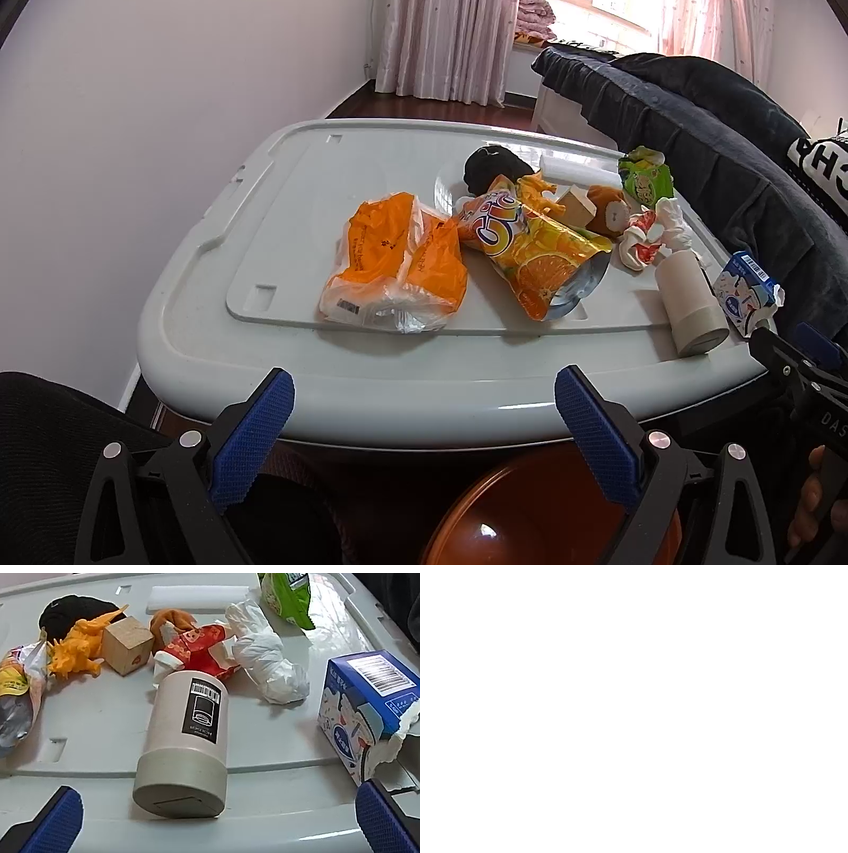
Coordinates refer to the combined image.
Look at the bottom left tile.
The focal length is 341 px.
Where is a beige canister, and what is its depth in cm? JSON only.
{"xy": [186, 741], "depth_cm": 17.1}
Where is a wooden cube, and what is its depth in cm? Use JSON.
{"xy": [128, 642], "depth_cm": 28.8}
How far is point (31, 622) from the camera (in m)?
0.405
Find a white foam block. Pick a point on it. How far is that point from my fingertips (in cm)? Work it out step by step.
Where the fingertips would meet: at (222, 786), depth: about 12.9 cm
White foam block: at (199, 597), depth: about 38.3 cm
Ahead = object depth - fingertip depth = 38.3 - 12.9 = 25.4 cm
Right of the fingertips: about -2.4 cm
Down from the fingertips: about -14.7 cm
Total distance = sqrt(ahead^2 + right^2 + down^2) = sqrt(25.4^2 + (-2.4)^2 + (-14.7)^2) = 29.4 cm
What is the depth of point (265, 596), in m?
0.373
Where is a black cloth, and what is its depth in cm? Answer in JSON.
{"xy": [68, 611], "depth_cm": 31.9}
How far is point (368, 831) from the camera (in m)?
0.096
